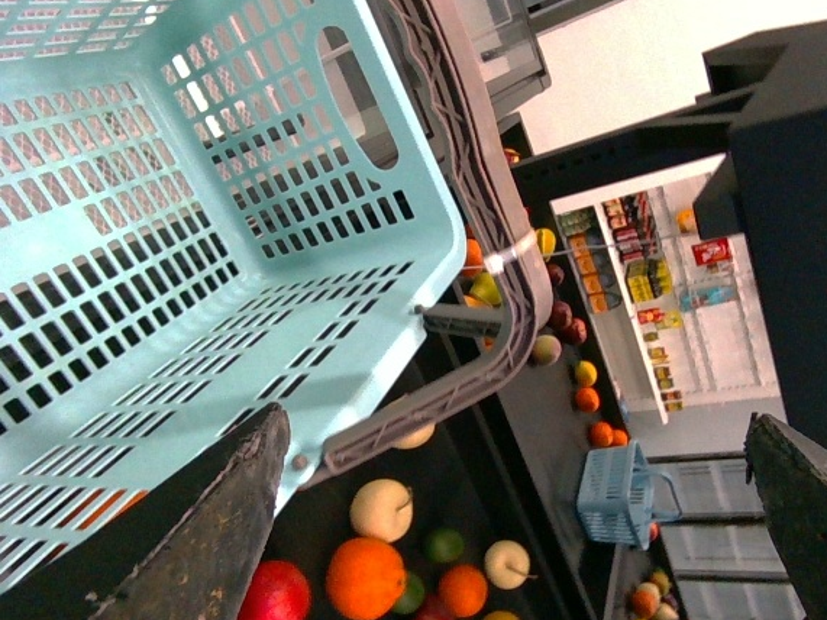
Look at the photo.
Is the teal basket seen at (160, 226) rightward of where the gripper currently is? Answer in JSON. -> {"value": false}
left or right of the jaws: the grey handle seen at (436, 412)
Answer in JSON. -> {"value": "left"}
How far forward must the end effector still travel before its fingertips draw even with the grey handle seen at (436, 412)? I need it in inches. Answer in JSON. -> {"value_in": 4.7}
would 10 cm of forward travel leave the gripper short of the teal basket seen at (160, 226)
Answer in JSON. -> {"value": true}
